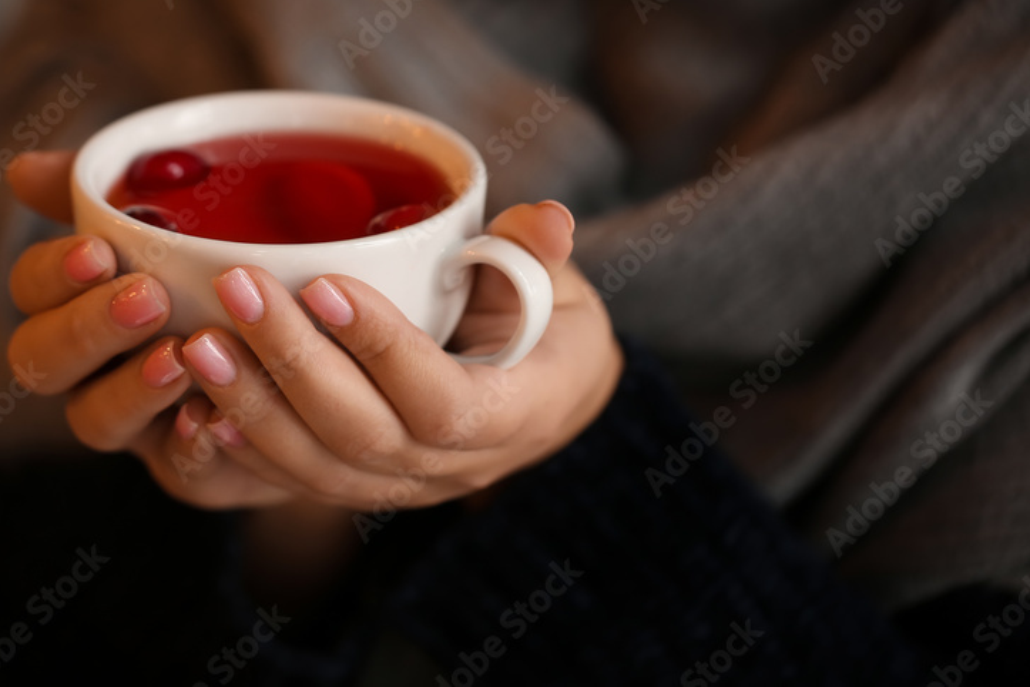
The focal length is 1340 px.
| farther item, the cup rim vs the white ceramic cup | The cup rim |
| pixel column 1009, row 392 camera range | 0.40 m |
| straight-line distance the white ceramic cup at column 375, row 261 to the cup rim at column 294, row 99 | 0.08 m |
